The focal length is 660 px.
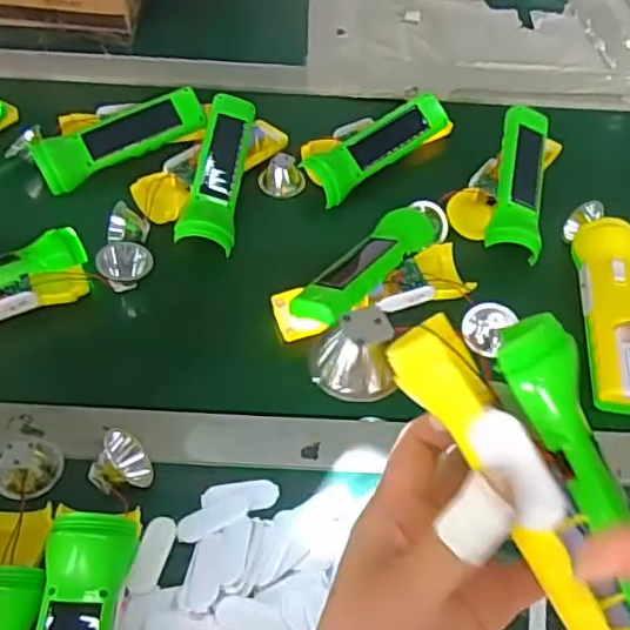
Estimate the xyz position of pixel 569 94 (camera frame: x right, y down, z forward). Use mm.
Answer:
(288, -249, 752)

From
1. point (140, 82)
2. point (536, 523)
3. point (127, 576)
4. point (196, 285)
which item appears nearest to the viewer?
point (536, 523)

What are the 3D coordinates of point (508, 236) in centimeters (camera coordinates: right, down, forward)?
(17.0, -6.9, 58.5)

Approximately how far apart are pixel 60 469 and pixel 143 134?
1.123ft

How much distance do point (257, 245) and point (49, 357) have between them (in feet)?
0.695

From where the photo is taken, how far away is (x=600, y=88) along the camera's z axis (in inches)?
30.12

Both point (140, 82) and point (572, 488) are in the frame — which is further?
point (140, 82)

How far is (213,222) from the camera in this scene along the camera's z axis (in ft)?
1.896

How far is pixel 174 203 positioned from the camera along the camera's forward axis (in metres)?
0.605

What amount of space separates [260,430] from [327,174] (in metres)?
0.251

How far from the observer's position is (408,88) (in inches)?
29.02

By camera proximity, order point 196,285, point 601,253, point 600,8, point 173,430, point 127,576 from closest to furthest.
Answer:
point 127,576 < point 173,430 < point 601,253 < point 196,285 < point 600,8

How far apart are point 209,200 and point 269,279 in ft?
0.325

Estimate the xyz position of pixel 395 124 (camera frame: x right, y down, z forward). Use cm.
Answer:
(8.0, -19.0, 66.2)

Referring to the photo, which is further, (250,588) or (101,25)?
(101,25)

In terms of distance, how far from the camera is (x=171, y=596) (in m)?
0.399

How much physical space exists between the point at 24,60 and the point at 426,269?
495 mm

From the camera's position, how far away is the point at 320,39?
79.3cm

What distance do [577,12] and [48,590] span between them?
0.869 m

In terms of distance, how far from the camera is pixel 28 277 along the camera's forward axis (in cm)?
52.5

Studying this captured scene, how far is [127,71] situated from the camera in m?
0.720

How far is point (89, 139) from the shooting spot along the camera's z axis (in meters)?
0.620

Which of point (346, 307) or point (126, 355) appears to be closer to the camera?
point (346, 307)
